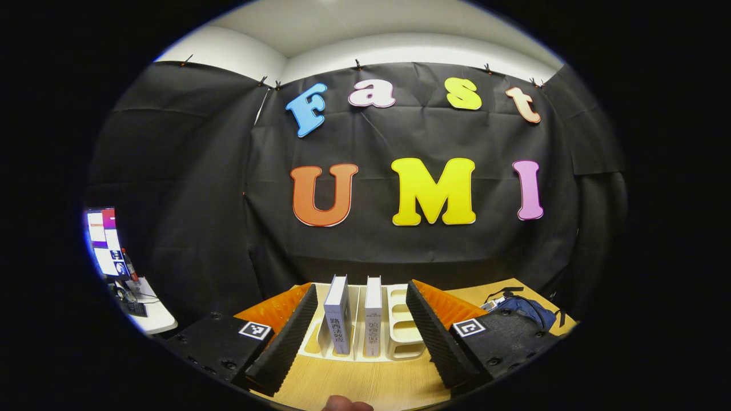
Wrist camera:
- estimated depth of the smooth cream plastic bookshelf near x=402, y=331: 12.4 inches.
- the spot at pixel x=243, y=99 vs the spot at pixel x=491, y=240 farther: The spot at pixel x=243, y=99.
- the spot at pixel x=322, y=107 vs the spot at pixel x=410, y=137 farther: The spot at pixel x=322, y=107.
- the spot at pixel x=328, y=95 range from camera: 33.3 inches.
- sensor-to-spot at pixel x=373, y=160 distance: 29.3 inches.
